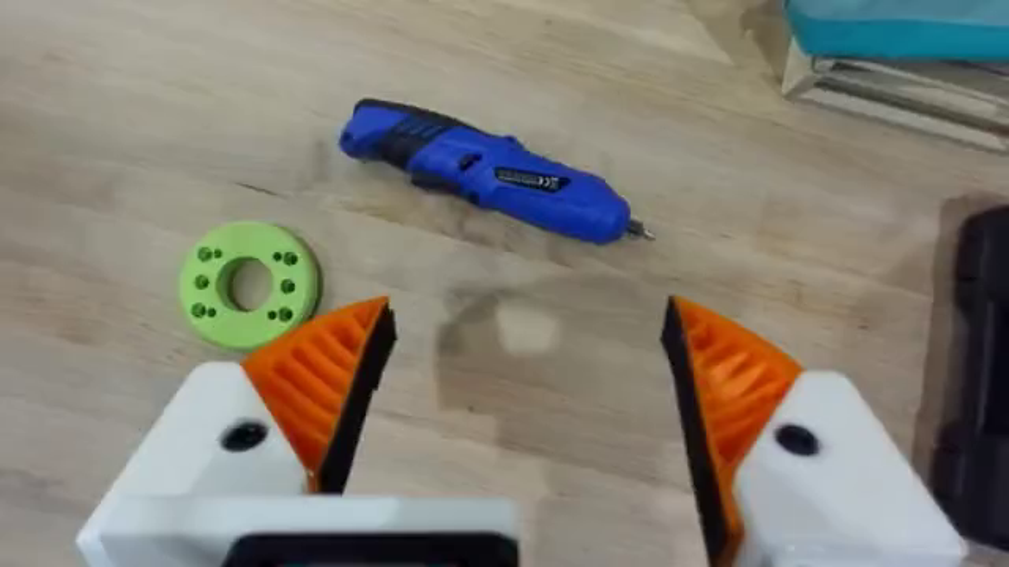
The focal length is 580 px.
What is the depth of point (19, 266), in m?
0.408
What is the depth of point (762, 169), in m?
0.435
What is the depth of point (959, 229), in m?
0.436
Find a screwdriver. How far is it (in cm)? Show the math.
Location: (467, 163)
Edge pixels: (489, 208), (513, 137)
Span in pixels = √((513 − 489)² + (208 − 137)²) = 75 px
Physical span ≈ 4.9 cm
Depth = focal length × physical span / span in pixels = 580 × 4.9 / 75 = 37.9 cm
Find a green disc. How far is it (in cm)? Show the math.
Location: (240, 329)
Edge pixels: (186, 317), (307, 248)
Span in pixels = √((307 − 186)² + (317 − 248)²) = 139 px
Physical span ≈ 9.2 cm
Depth = focal length × physical span / span in pixels = 580 × 9.2 / 139 = 38.4 cm
